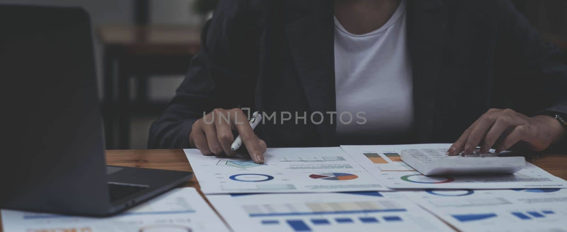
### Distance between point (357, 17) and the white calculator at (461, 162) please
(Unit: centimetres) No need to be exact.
That's roughly 56 cm.

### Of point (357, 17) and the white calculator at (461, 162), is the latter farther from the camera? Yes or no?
No.

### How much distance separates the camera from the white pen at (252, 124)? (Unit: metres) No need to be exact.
It's about 1.42 m away.

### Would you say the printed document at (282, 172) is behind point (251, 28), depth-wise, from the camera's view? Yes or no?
No.

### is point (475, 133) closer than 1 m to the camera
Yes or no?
No.

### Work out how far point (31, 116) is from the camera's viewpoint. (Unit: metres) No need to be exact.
0.99 m, roughly.

